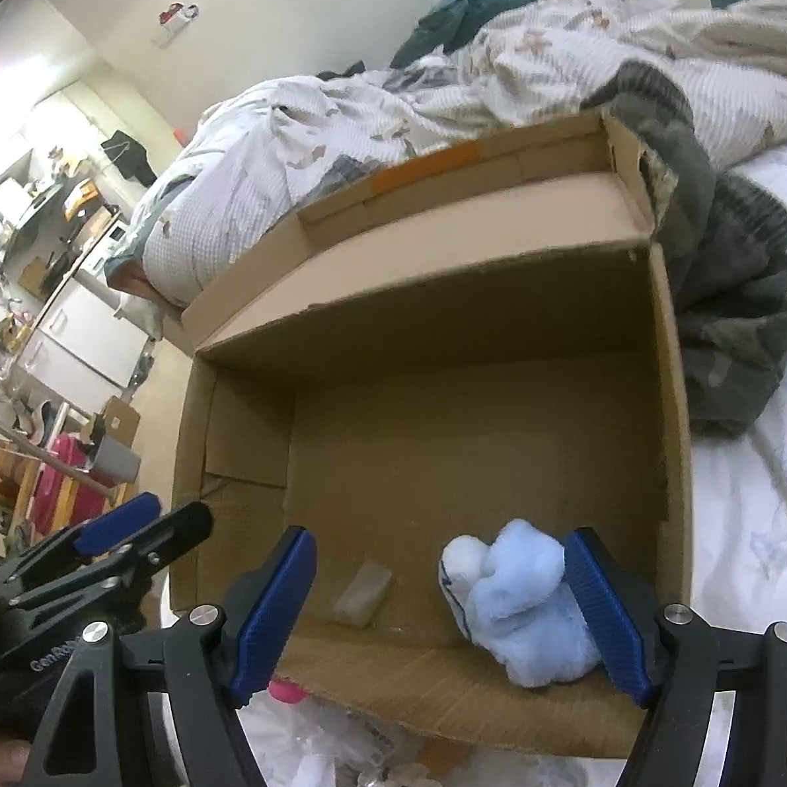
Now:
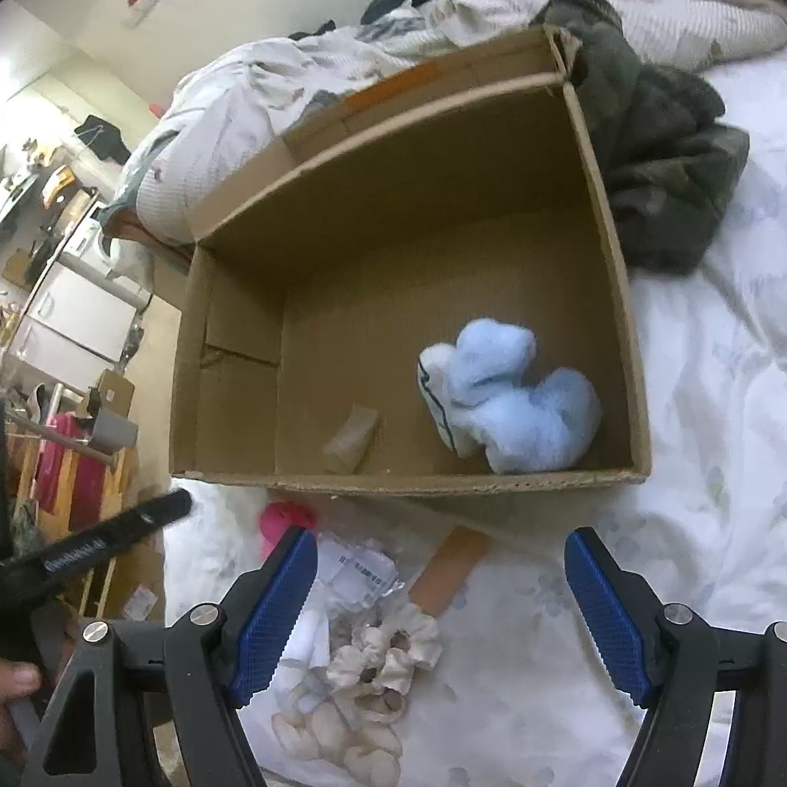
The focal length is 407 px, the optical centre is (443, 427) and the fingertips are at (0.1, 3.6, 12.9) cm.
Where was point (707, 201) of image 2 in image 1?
[771, 364]
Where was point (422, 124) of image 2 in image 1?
[464, 272]
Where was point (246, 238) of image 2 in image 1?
[250, 355]
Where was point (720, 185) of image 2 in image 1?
out of view
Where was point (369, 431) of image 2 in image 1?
[382, 592]
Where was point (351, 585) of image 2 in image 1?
[359, 743]
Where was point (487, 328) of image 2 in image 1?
[521, 547]
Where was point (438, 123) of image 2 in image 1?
[485, 273]
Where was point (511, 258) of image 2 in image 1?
[552, 418]
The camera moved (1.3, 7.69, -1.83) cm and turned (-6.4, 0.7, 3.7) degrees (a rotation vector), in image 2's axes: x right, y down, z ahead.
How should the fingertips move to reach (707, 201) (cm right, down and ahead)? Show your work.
Match in image 1: (771, 364)
Lens distortion: too large to triangulate
Estimated depth ≈ 18.5 cm
Right of the camera ≈ 16.5 cm
Down from the camera ≈ -14.2 cm
From the fingertips = (right, down, depth) − fingertips = (16.5, -14.2, 18.5) − (0.1, 3.6, 12.9) = (16.4, -17.8, 5.6) cm
Between the fingers? no
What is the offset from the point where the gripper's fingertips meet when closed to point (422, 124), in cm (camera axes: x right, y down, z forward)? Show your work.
Match in image 1: (464, 272)
Lens distortion: too large to triangulate
Estimated depth ≈ 16.7 cm
Right of the camera ≈ -1.1 cm
Down from the camera ≈ -15.7 cm
From the fingertips = (right, down, depth) − fingertips = (-1.1, -15.7, 16.7) − (0.1, 3.6, 12.9) = (-1.2, -19.3, 3.8) cm
Between the fingers? no
